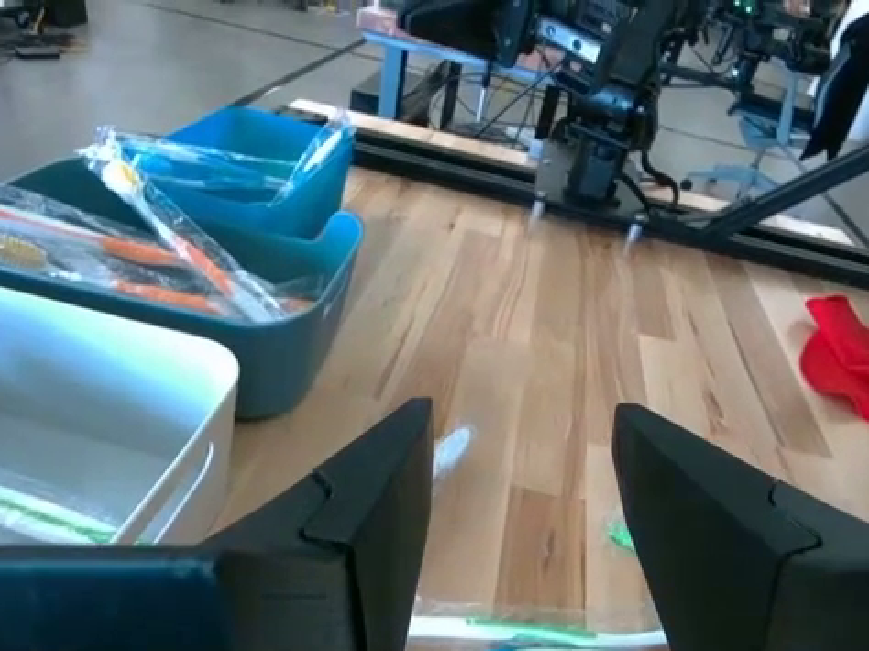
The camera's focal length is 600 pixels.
Question: Do we move right or left to line up with the white bin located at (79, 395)?
Answer: left

Question: Tell me how much farther the gripper must advance to line up with the white bin. Use mm. Leave out the unit.
Answer: 162

